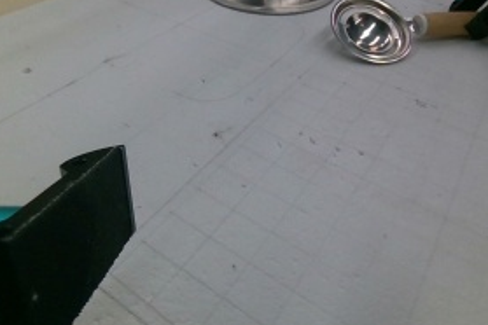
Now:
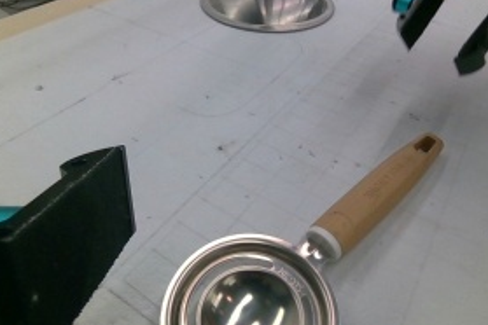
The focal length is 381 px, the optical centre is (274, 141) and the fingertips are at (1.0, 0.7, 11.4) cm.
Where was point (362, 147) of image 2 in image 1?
[366, 134]
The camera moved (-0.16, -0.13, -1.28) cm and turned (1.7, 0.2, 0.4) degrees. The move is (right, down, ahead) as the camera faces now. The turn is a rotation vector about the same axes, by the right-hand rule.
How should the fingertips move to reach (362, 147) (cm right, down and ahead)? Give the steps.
Same point in image 1: (366, 134)
Lens distortion: small
With the camera's turn undone = (366, 134) rotated by (-1.7, -0.2, -0.4) degrees = (365, 145)
Disparity in x = 365 - 362 = 3 px, too small to triangulate
Depth: about 25.6 cm
Right of the camera = (x - centre x) * depth / focal length = (362 - 274) * 25.6 / 381 = 5.9 cm
Down from the camera = (y - centre y) * depth / focal length = (147 - 141) * 25.6 / 381 = 0.4 cm
From the fingertips = (right, down, depth) - fingertips = (5.9, 0.4, 25.6) - (1.0, 0.7, 11.4) = (4.9, -0.3, 14.2) cm
Between the fingers? no
